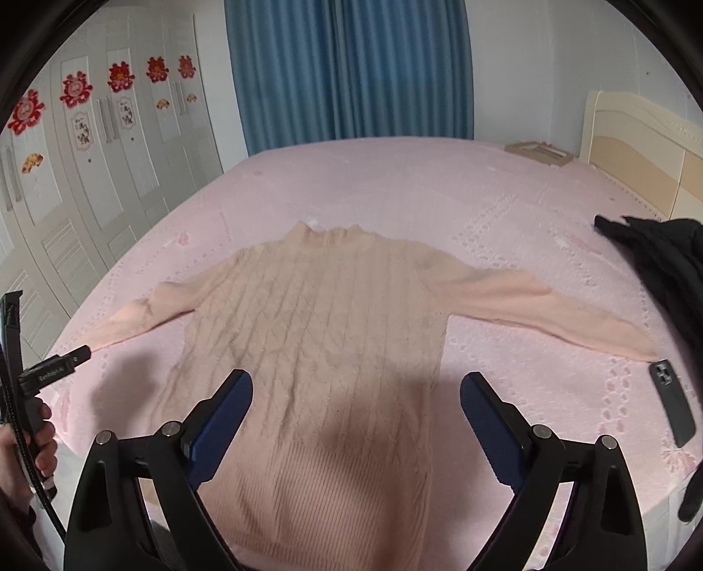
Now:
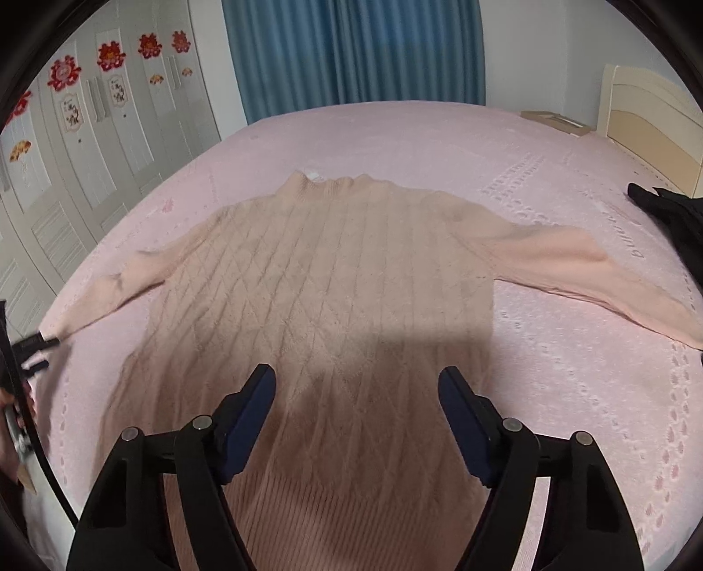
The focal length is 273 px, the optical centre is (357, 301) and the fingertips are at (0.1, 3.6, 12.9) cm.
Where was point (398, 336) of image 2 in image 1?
[374, 356]
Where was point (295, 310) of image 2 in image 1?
[305, 337]
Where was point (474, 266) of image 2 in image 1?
[434, 305]
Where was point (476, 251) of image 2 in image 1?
[437, 293]
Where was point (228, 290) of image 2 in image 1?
[252, 321]
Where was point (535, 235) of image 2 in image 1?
[487, 278]
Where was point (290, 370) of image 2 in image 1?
[303, 378]
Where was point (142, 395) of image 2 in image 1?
[187, 396]
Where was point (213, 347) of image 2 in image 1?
[245, 362]
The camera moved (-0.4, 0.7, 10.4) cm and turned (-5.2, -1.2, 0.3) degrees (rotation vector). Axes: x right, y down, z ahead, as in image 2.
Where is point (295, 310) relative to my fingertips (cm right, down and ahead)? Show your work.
In image 1: (305, 337)
Lens distortion: small
Corrected for the turn = (305, 337) rotated by (5.2, 1.2, -0.3) degrees = (311, 312)
Parallax in x = 311 - 295 = 16 px
Pixels from centre = 311 - 357 = -46 px
Depth = (focal length * move right - pixels from centre * move ahead) / parallax = (273 * (-0.4) - (-46) * 10.4) / 16 = (-109.2 - (-478.4)) / 16 = 369.2 / 16 = 23.1 cm
Right of the camera = (x - centre x) * depth / focal length = (295 - 357) * 23.1 / 273 = -5.2 cm
Down from the camera = (y - centre y) * depth / focal length = (310 - 301) * 23.1 / 273 = 0.8 cm
From the fingertips = (right, down, depth) - fingertips = (-5.2, 0.8, 23.1) - (0.1, 3.6, 12.9) = (-5.3, -2.8, 10.2) cm
Would closing now pinch that exact spot? no
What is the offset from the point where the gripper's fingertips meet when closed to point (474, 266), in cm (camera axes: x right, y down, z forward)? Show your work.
In image 1: (434, 305)
Lens distortion: too large to triangulate
Depth ≈ 25.1 cm
Right of the camera ≈ 11.5 cm
Down from the camera ≈ -3.4 cm
From the fingertips = (right, down, depth) - fingertips = (11.5, -3.4, 25.1) - (0.1, 3.6, 12.9) = (11.4, -7.0, 12.2) cm
Would closing now pinch that exact spot? no
